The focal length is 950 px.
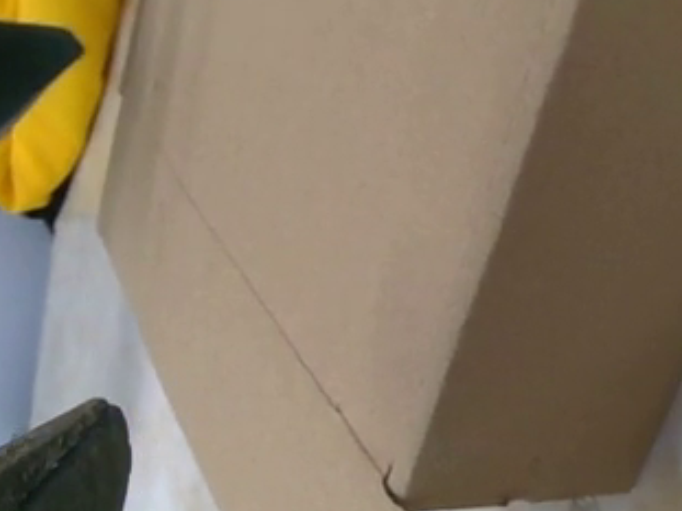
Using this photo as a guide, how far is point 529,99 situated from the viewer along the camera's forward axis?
15.9cm

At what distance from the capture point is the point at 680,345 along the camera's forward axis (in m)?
0.189

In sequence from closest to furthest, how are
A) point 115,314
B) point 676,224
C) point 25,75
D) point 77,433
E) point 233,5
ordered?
point 77,433
point 676,224
point 233,5
point 25,75
point 115,314

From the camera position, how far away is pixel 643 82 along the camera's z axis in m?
0.158

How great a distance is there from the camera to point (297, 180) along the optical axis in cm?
22.8

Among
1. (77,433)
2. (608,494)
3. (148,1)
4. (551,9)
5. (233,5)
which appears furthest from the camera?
(148,1)

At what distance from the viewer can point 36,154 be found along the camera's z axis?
726 millimetres

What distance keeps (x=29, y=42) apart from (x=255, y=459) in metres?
0.257

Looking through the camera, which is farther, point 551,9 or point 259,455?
point 259,455

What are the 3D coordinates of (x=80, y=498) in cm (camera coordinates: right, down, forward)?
(-3.4, 3.3, 12.9)

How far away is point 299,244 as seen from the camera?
0.223m

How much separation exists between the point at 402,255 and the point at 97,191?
0.540 metres

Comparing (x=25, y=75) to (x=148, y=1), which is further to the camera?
(x=25, y=75)

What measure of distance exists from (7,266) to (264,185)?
658 mm

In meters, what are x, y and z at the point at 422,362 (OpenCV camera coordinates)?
(0.015, 0.020, 0.175)

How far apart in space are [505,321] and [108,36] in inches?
21.62

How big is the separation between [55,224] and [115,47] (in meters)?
0.200

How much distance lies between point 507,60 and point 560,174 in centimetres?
2.2

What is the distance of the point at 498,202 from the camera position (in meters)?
0.162

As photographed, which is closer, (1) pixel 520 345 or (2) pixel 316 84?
(1) pixel 520 345

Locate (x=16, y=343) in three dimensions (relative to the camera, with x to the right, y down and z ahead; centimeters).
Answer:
(-28.4, 7.8, 86.6)

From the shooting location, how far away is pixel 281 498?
21.8 centimetres

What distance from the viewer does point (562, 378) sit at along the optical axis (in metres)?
0.180
